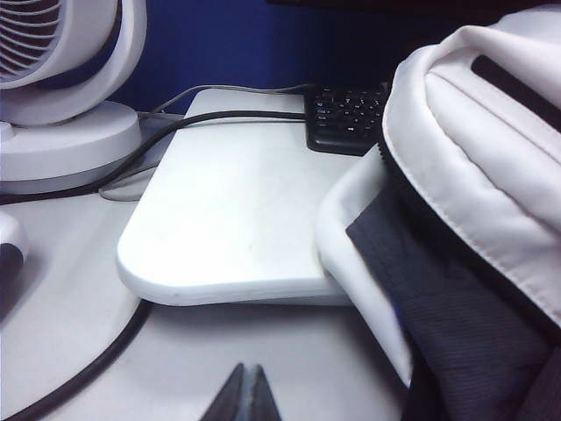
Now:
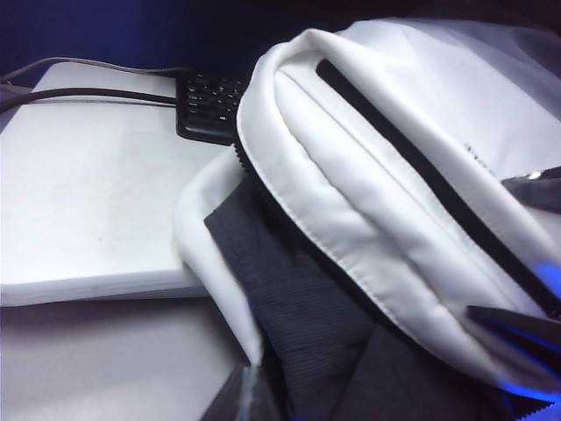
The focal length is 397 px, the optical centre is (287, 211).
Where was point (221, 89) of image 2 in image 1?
[347, 100]
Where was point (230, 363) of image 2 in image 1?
[372, 375]
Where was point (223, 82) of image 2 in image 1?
[349, 94]
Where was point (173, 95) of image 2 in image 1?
[302, 110]
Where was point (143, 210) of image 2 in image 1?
[284, 221]
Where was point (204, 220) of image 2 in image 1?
[346, 230]
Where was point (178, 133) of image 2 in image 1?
[309, 147]
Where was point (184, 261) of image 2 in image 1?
[326, 270]
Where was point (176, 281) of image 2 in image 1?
[318, 289]
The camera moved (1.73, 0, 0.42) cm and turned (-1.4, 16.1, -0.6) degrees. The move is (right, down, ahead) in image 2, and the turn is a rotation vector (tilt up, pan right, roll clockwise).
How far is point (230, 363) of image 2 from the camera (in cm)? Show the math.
Match in image 1: (372, 375)
Lens distortion: small
Corrected for the turn = (372, 375) rotated by (1.4, -16.1, 0.6) degrees = (257, 361)
Shift in x = 257 - 230 = 27 px
Pixels from centre = 257 - 287 = -30 px
Depth = (focal length · move right - pixels from centre · move ahead) / shift = (397 · 1.73 - (-30) · 0.42) / 27 = (686.81 - (-12.6)) / 27 = 699.41 / 27 = 25.9 cm
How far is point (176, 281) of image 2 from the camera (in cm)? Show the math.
Match in image 1: (318, 289)
Lens distortion: small
Corrected for the turn = (318, 289) rotated by (1.4, -16.1, 0.6) degrees = (205, 280)
Shift in x = 205 - 176 = 29 px
Pixels from centre = 205 - 287 = -82 px
Depth = (focal length · move right - pixels from centre · move ahead) / shift = (397 · 1.73 - (-82) · 0.42) / 29 = (686.81 - (-34.44)) / 29 = 721.25 / 29 = 24.9 cm
